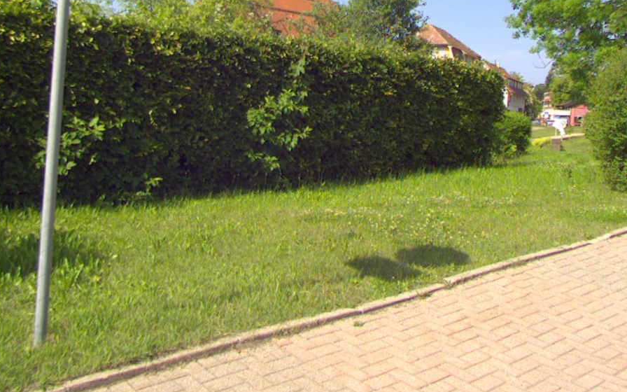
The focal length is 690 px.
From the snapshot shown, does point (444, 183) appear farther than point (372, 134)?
No

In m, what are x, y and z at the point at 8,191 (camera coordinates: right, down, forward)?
(-3.30, -0.03, 7.31)

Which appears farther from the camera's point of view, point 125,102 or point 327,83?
point 327,83

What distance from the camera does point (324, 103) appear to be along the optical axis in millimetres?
10757

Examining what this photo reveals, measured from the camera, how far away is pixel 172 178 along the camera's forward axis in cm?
884

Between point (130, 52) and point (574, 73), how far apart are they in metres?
22.3

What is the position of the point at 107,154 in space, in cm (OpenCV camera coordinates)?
(-241, -46, 795)

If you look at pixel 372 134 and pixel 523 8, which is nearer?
pixel 372 134

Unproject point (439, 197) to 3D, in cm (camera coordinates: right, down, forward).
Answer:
(160, 0, 913)

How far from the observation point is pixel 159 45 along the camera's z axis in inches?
313

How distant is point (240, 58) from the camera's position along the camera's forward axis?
9179 mm

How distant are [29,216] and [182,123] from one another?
8.35 feet

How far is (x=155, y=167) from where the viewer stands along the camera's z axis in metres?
8.34

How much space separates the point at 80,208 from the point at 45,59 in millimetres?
1576

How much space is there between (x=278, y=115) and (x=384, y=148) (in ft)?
10.1

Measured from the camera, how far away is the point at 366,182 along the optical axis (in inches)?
412

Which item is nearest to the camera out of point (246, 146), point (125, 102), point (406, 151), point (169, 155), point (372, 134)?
point (125, 102)

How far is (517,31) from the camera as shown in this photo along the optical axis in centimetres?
2499

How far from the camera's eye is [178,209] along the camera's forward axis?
24.4ft

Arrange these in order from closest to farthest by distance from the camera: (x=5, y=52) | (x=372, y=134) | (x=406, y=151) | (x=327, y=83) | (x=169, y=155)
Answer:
(x=5, y=52) < (x=169, y=155) < (x=327, y=83) < (x=372, y=134) < (x=406, y=151)

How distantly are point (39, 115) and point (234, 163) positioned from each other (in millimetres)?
2971

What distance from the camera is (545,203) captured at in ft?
29.5

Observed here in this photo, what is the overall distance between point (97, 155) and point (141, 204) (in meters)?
0.74
